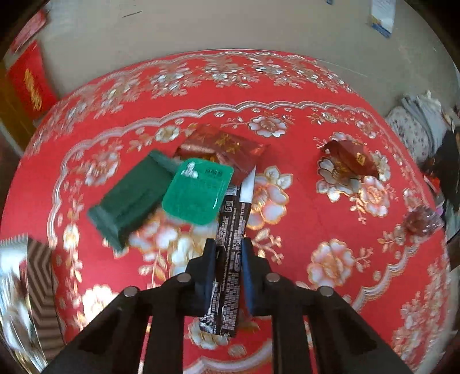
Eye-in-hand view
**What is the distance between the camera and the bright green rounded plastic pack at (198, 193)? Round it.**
about 5in

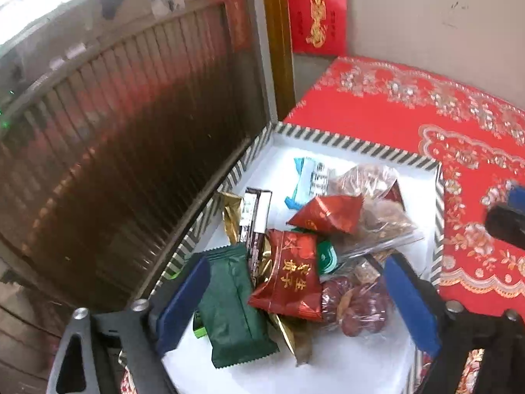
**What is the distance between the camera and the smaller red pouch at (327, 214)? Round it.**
about 7in

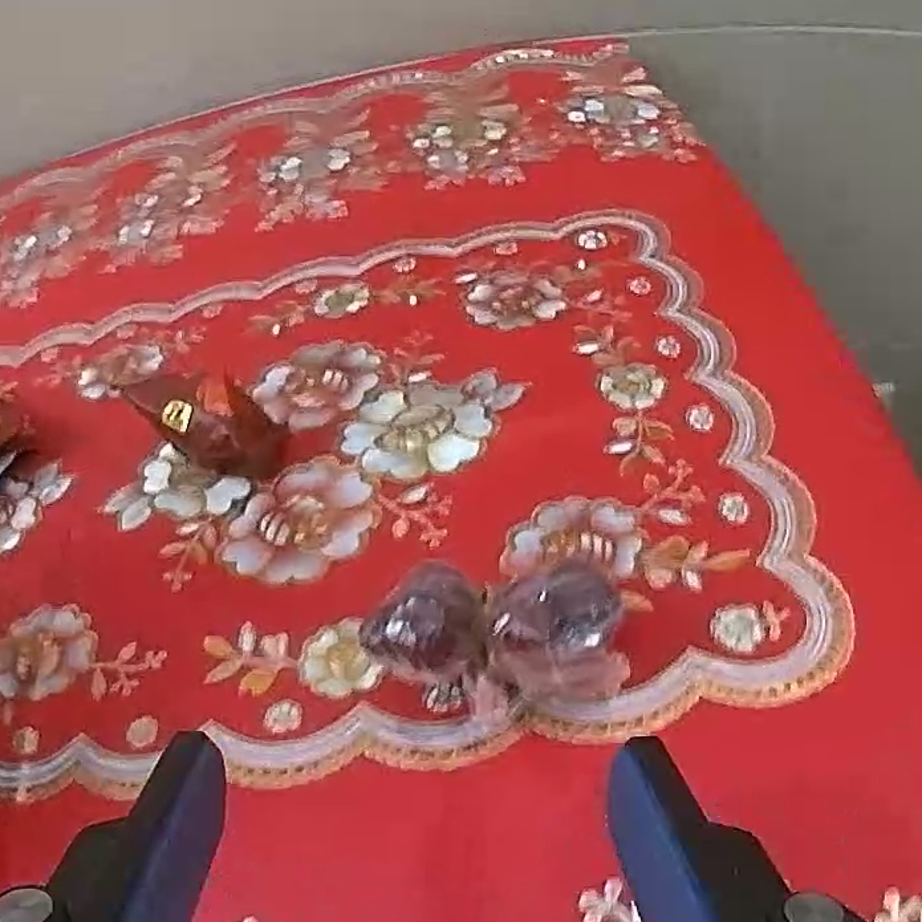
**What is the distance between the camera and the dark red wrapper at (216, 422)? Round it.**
about 12in

